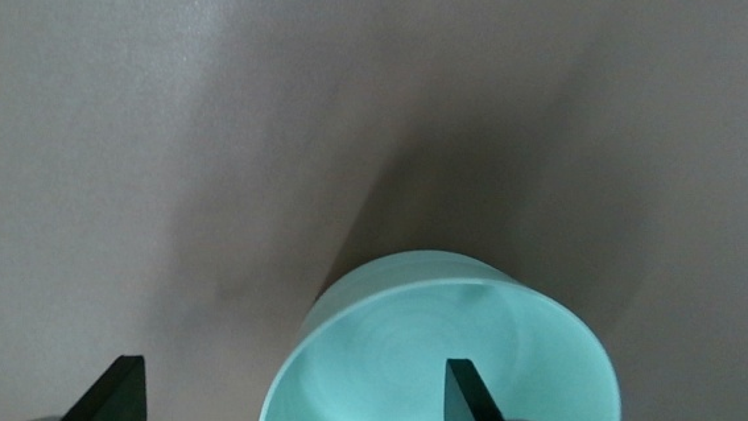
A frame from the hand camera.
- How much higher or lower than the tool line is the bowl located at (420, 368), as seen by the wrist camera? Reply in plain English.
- Go 0.02 m down.
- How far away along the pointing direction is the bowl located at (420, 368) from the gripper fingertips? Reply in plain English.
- Looks like 0.04 m.
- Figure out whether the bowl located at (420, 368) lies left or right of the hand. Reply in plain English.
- Right, that's it.
